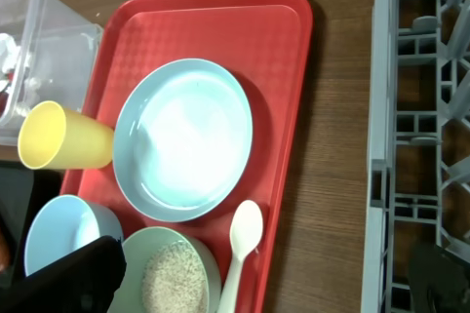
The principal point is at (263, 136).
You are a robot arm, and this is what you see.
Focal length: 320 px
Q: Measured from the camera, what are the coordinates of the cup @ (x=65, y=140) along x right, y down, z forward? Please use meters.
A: -0.208, 0.004, 0.331
